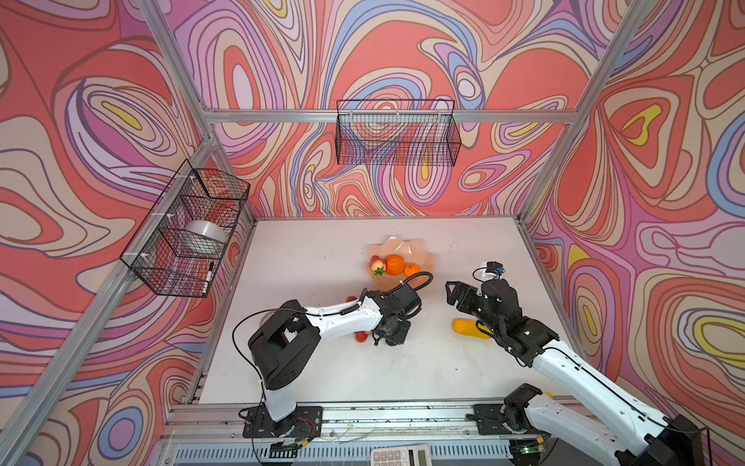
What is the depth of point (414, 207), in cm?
124.8
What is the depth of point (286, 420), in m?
0.640
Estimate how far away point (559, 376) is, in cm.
50.6
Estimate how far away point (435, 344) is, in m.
0.892
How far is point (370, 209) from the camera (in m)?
1.252
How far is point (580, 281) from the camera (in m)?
0.943
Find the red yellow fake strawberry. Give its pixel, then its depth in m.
(377, 265), 0.987 m
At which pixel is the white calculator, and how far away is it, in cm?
(397, 452), 68.7 cm
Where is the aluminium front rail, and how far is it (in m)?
(421, 421), 0.759 m
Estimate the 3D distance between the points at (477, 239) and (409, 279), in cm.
57.1
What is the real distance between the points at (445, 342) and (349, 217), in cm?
66.8
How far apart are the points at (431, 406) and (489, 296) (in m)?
0.390
